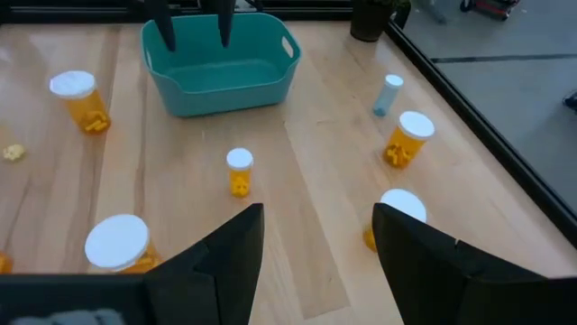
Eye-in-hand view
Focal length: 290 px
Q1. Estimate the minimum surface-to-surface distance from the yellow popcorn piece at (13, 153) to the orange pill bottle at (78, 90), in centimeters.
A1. 5.8

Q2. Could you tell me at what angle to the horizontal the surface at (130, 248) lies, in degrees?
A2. 1

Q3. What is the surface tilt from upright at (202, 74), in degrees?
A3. 84

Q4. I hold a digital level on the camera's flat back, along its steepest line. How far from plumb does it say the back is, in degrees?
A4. 51

